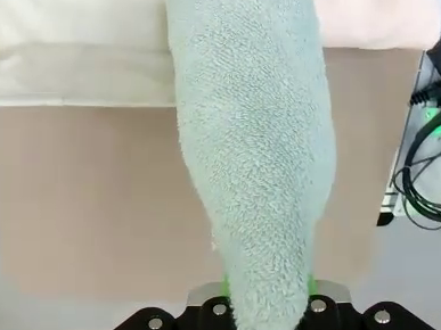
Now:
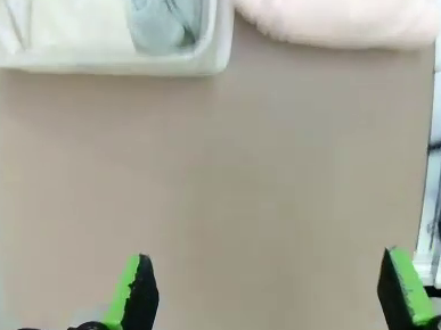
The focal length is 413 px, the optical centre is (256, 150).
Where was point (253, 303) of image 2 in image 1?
hidden
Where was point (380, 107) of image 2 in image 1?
[365, 92]
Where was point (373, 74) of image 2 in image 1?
[362, 61]
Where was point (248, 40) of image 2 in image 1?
hidden
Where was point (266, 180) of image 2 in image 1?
hidden
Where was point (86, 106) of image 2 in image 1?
hidden
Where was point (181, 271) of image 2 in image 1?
[175, 239]
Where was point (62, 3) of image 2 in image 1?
out of view
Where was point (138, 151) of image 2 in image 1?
[126, 142]
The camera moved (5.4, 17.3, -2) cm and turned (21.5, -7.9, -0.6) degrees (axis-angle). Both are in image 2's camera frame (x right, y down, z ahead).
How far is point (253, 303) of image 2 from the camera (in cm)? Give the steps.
In image 1: hidden, so can't triangulate
Depth ≈ 53.1 cm
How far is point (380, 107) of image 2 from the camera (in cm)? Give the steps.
In image 1: (365, 92)
Lens distortion: small
Without the rotation = (365, 92) rotated by (-21.5, 7.9, 0.6) degrees = (432, 252)
Disparity in y = 252 - 107 = 145 px
Pixels from centre = 252 - 150 = 102 px
Depth = (focal length · move down - pixels from centre · move ahead) / disparity = (413 · 17.3 - 102 · (-2)) / 145 = (7144.9 - (-204)) / 145 = 7348.9 / 145 = 50.7 cm
